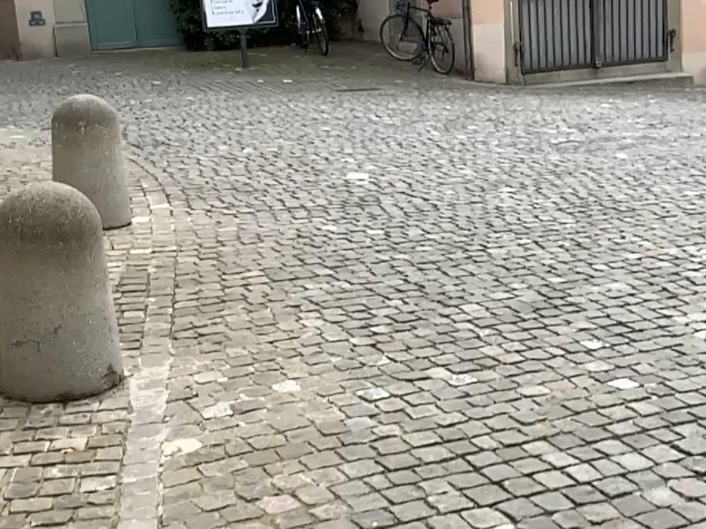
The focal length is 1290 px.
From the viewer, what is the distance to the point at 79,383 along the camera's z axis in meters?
4.36

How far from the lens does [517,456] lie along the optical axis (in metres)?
3.64

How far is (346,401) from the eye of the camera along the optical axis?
414cm

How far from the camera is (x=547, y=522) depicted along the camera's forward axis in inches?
127

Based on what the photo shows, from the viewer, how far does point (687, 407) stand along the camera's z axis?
397cm

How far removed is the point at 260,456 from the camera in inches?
147
